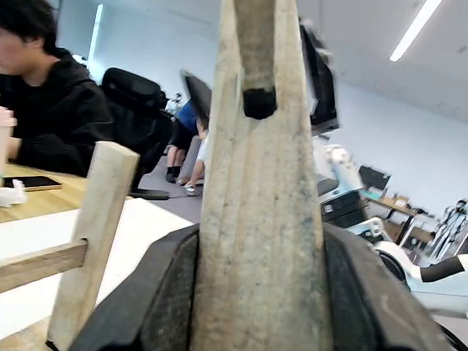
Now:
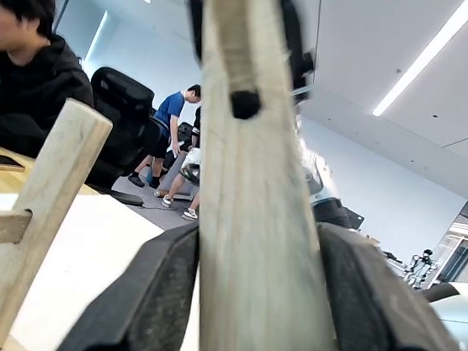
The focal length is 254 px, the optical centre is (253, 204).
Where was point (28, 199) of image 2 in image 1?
[82, 230]
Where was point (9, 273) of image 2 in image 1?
[80, 290]
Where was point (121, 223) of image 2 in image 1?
[155, 222]
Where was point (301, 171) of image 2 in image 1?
moved
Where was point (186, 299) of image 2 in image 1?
on the gripper
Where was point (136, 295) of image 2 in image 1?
on the gripper
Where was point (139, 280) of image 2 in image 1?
on the gripper
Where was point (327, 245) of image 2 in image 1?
on the gripper
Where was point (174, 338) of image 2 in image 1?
on the gripper
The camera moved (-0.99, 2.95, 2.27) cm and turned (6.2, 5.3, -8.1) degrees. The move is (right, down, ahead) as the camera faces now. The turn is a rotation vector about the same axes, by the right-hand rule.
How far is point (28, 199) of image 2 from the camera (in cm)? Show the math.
Match in image 1: (82, 230)
Lens distortion: small
Corrected for the turn = (82, 230) rotated by (-6.2, -5.3, 8.1) degrees = (39, 233)
Shift in y = 233 - 199 = 34 px
Pixels from centre = 233 - 204 = 29 px
Depth = (focal length × move down - pixels from centre × move ahead) / shift = (254 × 2.95 - 29 × 2.27) / 34 = (749.3 - 65.83) / 34 = 683.47 / 34 = 20.1 cm
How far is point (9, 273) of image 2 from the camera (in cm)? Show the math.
Match in image 1: (80, 290)
Lens distortion: small
Corrected for the turn = (80, 290) rotated by (-6.2, -5.3, 8.1) degrees = (21, 299)
Shift in y = 299 - 273 = 26 px
Pixels from centre = 299 - 204 = 95 px
Depth = (focal length × move down - pixels from centre × move ahead) / shift = (254 × 2.95 - 95 × 2.27) / 26 = (749.3 - 215.65) / 26 = 533.65 / 26 = 20.5 cm
